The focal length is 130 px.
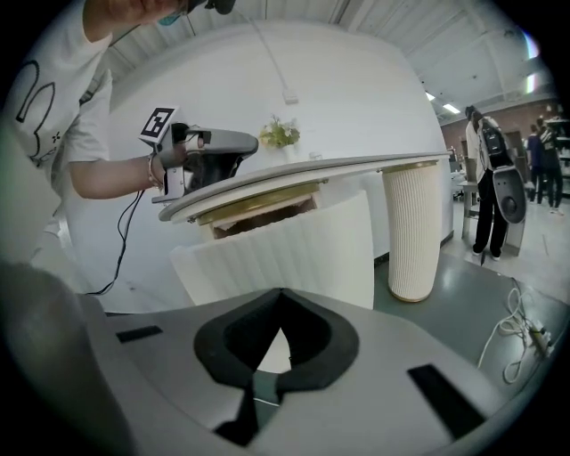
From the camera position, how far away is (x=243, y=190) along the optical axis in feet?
0.540

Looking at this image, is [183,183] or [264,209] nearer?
[183,183]

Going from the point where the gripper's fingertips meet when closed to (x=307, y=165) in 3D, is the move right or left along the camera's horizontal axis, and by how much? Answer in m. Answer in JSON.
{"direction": "right", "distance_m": 0.039}

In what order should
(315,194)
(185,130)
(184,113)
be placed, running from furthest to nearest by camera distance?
(184,113)
(315,194)
(185,130)

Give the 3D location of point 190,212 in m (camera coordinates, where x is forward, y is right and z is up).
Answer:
(0.169, -0.133, 0.017)

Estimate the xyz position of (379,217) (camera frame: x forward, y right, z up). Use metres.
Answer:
(0.881, 0.712, 0.049)

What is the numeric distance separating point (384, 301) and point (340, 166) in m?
0.833

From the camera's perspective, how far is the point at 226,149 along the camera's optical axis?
0.520 feet

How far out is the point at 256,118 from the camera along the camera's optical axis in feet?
2.314

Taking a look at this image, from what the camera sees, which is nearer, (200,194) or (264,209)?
(200,194)

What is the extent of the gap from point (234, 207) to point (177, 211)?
9.3cm

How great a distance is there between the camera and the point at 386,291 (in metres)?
0.668

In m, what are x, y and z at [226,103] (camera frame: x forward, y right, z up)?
(0.665, -0.372, 0.786)

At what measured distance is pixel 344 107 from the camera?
29.24 inches

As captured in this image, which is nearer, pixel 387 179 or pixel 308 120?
pixel 387 179

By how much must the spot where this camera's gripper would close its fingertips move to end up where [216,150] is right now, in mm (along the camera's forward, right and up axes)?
(50, -82, 151)

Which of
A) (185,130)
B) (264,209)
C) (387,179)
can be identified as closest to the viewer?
(185,130)

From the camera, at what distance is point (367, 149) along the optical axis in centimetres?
80.5

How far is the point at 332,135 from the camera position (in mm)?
767

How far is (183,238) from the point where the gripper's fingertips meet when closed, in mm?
868

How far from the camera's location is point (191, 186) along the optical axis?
0.556ft

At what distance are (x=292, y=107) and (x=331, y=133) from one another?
0.307 meters

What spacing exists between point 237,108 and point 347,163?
0.887 metres

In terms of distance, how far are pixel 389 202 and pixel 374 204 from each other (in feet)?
1.050

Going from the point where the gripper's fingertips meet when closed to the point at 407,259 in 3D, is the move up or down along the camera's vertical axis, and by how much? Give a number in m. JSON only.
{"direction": "down", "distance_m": 0.119}

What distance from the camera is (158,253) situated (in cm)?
69.4

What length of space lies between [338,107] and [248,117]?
0.629 metres
